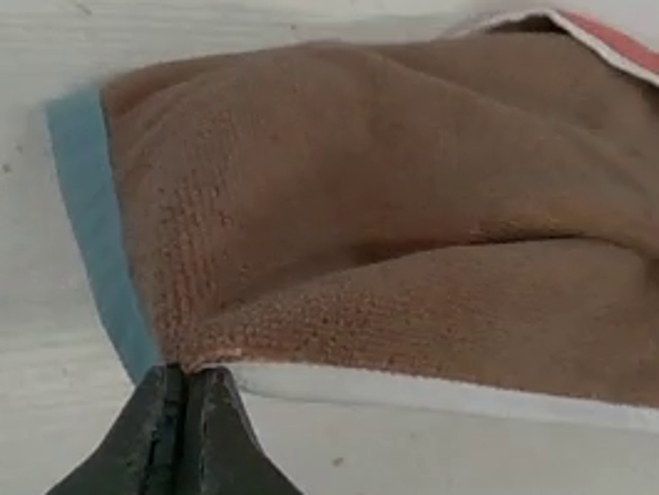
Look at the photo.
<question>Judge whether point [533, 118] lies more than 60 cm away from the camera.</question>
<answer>no</answer>
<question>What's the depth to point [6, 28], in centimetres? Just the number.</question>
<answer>25.9</answer>
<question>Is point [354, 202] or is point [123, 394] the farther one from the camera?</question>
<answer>point [123, 394]</answer>
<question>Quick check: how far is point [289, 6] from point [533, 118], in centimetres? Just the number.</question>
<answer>8.0</answer>
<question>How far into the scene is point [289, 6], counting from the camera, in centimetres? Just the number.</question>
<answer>29.1</answer>
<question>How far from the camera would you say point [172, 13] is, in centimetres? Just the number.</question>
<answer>27.7</answer>
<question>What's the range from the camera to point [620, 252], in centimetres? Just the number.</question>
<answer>29.9</answer>
